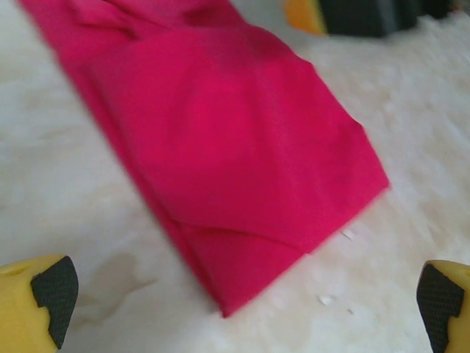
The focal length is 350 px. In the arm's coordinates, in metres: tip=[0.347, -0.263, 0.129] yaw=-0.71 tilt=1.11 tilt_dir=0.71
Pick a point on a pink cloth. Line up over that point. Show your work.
Pink cloth: at (243, 154)
Where the gripper would land: (181, 334)
Error right in the picture: about 0.028 m
Error up in the picture: about 0.112 m
Picture right, in the arm's axes = (cos(yaw), sin(yaw)) = (cos(-0.71), sin(-0.71)) = (0.758, -0.652)
Picture up, in the arm's axes = (-sin(yaw), cos(yaw)) = (0.652, 0.758)
Move = error right * picture right + error up * picture up = 0.028 * (0.758, -0.652) + 0.112 * (0.652, 0.758) = (0.094, 0.067) m
Goal = tip + move = (0.347, -0.263) + (0.094, 0.067) = (0.441, -0.196) m
Length of the move = sqrt(0.094^2 + 0.067^2) = 0.115 m
Lined up before moving (within 0.02 m)? 0.115 >= 0.02, so no
